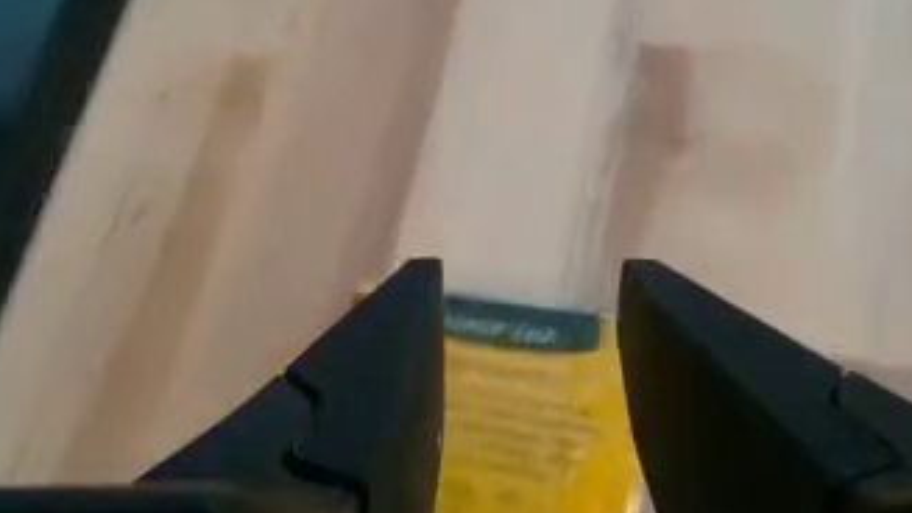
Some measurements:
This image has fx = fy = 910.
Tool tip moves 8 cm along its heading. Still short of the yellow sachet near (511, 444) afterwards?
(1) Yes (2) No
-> 2
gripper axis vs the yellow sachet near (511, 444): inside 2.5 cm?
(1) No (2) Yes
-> 1
